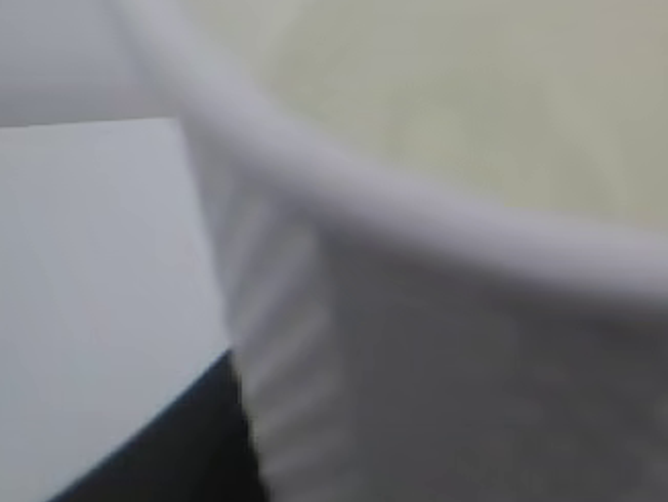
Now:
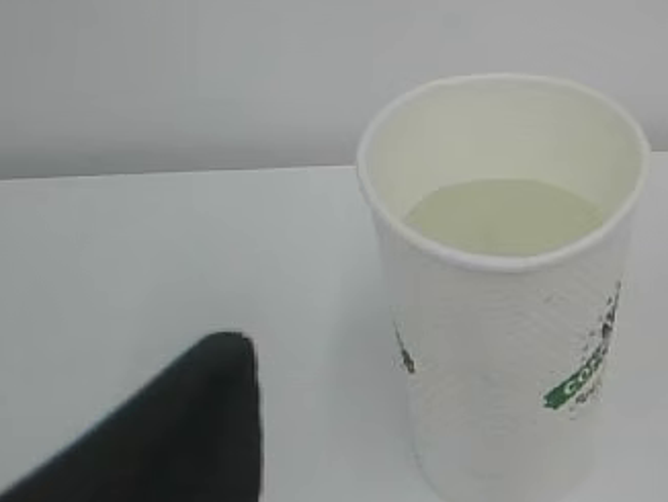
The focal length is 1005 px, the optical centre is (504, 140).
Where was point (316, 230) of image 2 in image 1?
[97, 222]
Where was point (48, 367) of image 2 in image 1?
out of view
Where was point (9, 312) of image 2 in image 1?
out of view
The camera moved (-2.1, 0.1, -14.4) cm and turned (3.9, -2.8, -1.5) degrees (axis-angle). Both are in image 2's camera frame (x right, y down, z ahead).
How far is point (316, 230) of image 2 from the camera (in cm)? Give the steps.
In image 1: (97, 222)
Lens distortion: small
Corrected for the turn = (97, 222) rotated by (-3.9, 2.8, 1.5) degrees = (147, 279)
Parallax in x = 147 - 316 = -169 px
Pixels from centre = 147 - 504 = -357 px
Depth = (focal length × move right - pixels from centre × move ahead) / parallax = (1005 × (-2.1) - (-357) × (-14.4)) / (-169) = (-2110.5 - 5140.8) / (-169) = -7251.3 / (-169) = 42.9 cm
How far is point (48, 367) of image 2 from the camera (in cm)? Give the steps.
In image 1: out of view, so can't triangulate
Depth by eye ≈ 36.5 cm
